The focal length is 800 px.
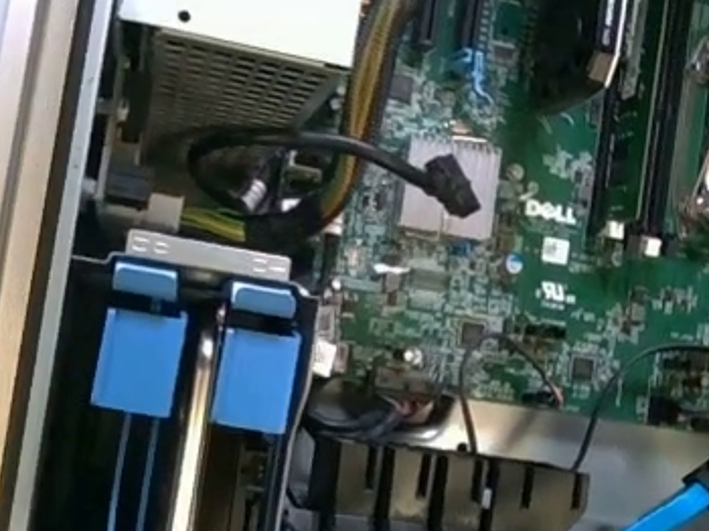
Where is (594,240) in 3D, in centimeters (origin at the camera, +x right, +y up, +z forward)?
(11.4, 1.2, 40.3)

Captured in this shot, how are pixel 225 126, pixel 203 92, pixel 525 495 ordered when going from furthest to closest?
1. pixel 525 495
2. pixel 225 126
3. pixel 203 92

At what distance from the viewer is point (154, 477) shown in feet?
0.74

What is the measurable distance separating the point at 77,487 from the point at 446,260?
208 mm

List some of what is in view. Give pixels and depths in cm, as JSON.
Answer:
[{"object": "disk", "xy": [183, 473], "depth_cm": 21.2}]

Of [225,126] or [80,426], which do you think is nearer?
[80,426]

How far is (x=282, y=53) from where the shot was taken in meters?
0.21

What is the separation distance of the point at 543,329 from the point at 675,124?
0.12 metres

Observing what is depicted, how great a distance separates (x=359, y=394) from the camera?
1.186ft

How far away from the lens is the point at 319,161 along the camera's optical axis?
35.2cm

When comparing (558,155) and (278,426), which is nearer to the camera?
(278,426)

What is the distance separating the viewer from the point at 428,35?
14.87 inches

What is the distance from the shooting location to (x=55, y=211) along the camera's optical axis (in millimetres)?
189

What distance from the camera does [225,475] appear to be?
21.4cm

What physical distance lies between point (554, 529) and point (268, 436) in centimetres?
13.9

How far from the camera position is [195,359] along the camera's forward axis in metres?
0.22

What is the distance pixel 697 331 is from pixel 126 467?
0.31m

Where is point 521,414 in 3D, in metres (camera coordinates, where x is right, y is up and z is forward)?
(0.082, -0.074, 0.404)
